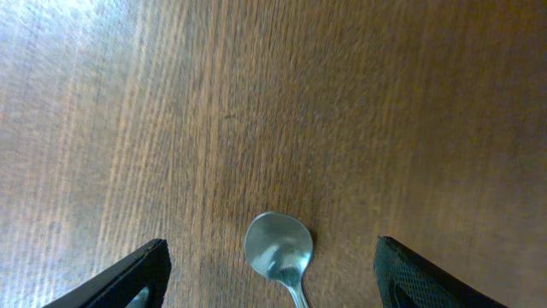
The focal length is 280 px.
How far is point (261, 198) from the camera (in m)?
0.120
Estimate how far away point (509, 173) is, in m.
0.130
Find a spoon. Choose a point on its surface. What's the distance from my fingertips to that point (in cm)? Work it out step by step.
Where the fingertips would meet: pixel (271, 253), depth: about 9.5 cm
Spoon: pixel (278, 238), depth: about 11.8 cm
Ahead = object depth - fingertip depth = 11.8 - 9.5 = 2.3 cm
Right of the fingertips: about 0.3 cm
Down from the fingertips: about 0.2 cm
Straight-line distance = sqrt(ahead^2 + right^2 + down^2) = sqrt(2.3^2 + 0.3^2 + 0.2^2) = 2.3 cm
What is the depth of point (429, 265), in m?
0.072
